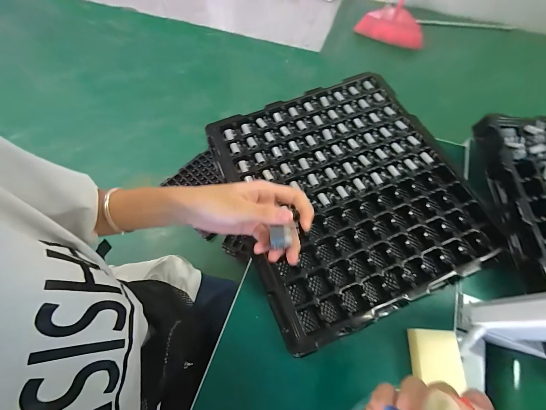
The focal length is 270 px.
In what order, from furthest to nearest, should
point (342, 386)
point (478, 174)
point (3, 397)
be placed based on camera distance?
1. point (478, 174)
2. point (342, 386)
3. point (3, 397)

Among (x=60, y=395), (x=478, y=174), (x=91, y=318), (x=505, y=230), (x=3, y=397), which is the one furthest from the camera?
(x=478, y=174)

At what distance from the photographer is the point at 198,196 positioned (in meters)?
0.27

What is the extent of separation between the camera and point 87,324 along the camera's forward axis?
0.23 m

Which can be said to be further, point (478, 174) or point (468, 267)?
point (478, 174)

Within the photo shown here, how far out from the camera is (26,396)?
0.19 meters

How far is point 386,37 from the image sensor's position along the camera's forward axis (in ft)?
6.26

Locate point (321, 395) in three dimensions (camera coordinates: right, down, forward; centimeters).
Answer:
(6.4, 25.1, 35.0)

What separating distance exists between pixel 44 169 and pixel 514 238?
0.58 metres

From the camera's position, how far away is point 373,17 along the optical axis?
1817 mm

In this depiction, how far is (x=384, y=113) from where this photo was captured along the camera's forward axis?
1.607 feet

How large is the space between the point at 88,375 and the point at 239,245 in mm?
837

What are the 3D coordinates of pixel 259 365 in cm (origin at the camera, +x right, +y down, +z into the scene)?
(-1.9, 21.9, 36.4)

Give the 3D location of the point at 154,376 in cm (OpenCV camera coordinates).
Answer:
(-15.9, 22.9, 35.6)

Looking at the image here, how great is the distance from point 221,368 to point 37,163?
0.33 metres

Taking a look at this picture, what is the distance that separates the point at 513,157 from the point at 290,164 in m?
0.34

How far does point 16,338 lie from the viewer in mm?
190

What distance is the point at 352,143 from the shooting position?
465 mm

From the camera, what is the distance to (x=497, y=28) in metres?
1.87

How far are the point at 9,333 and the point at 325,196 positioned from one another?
14.72 inches

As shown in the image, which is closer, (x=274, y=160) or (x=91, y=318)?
(x=91, y=318)

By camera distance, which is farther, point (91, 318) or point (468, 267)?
point (468, 267)

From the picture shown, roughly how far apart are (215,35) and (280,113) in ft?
5.71
